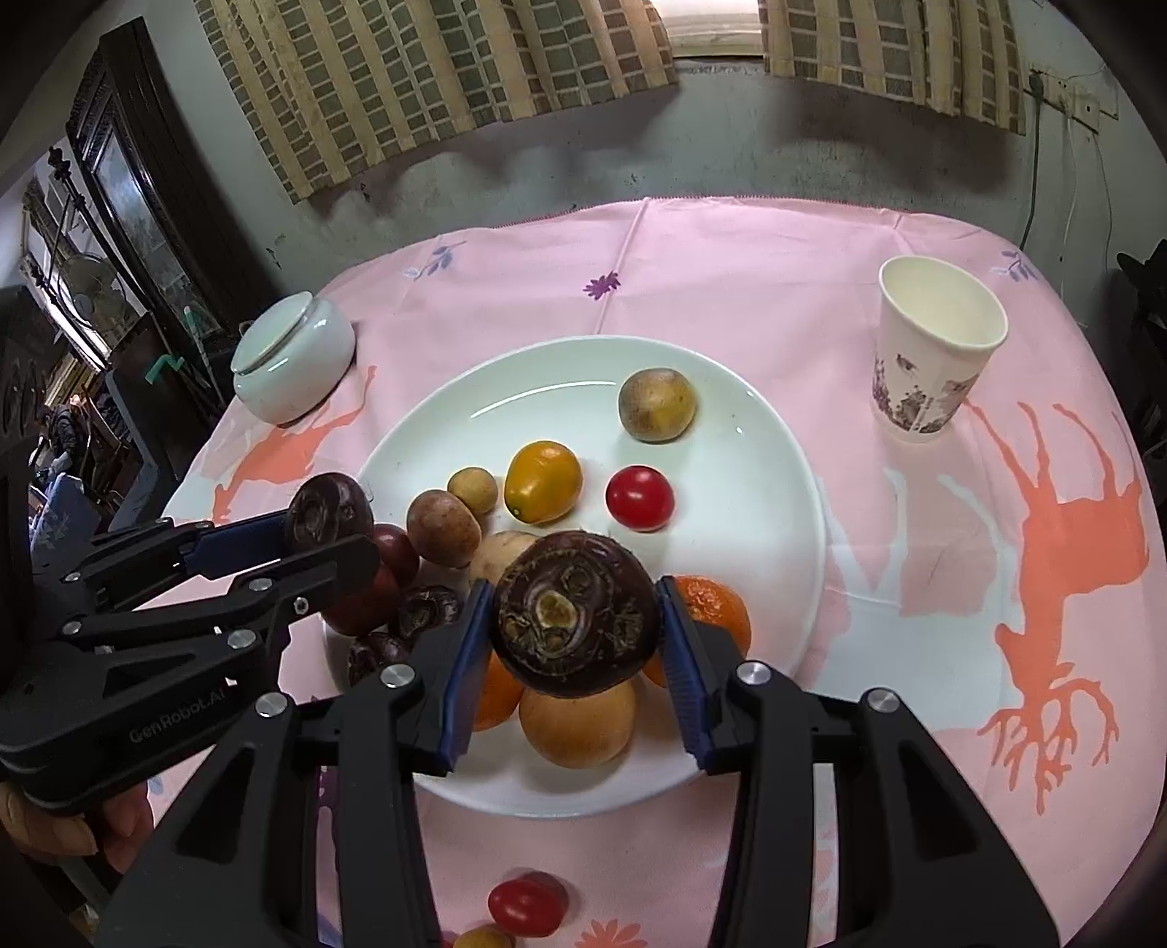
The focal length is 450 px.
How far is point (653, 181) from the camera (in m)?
0.741
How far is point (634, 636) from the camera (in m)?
0.100
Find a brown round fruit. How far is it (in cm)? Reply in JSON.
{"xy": [656, 404], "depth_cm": 22.5}
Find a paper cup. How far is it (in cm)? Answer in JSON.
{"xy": [934, 346], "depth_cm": 14.2}
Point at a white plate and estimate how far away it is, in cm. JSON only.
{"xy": [759, 495], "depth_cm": 20.3}
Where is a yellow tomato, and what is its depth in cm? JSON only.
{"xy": [543, 482], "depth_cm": 21.1}
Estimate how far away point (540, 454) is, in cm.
21.6
